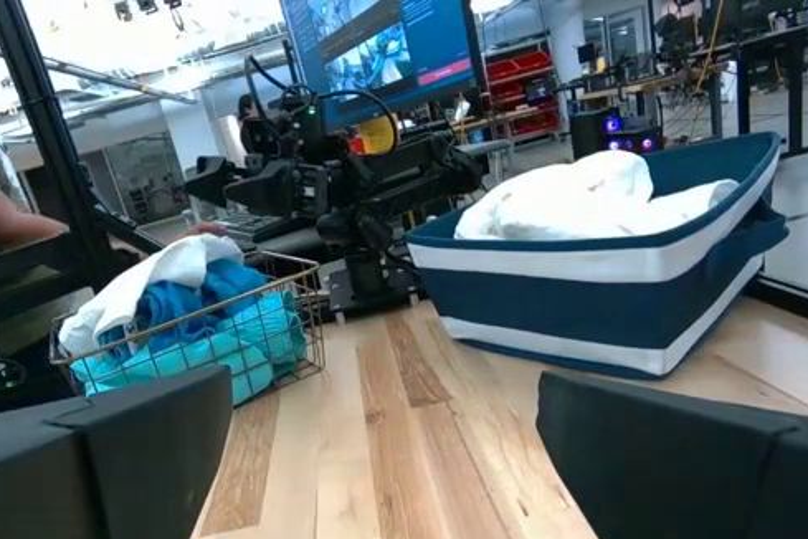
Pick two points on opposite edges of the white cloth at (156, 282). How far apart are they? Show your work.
Real size ≈ 20.7 cm
Endpoints: (60, 339), (229, 239)
Size in pixels = √((229 - 60)² + (339 - 239)²) = 196 px
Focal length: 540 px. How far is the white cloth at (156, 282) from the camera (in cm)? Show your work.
Depth = focal length · real size / size in pixels = 540 · 20.7 / 196 = 57.0 cm
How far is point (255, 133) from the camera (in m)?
0.648
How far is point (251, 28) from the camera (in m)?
4.636
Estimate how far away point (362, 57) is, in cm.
123.5
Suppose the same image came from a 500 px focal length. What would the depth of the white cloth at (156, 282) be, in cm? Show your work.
Depth = focal length · real size / size in pixels = 500 · 20.7 / 196 = 52.8 cm
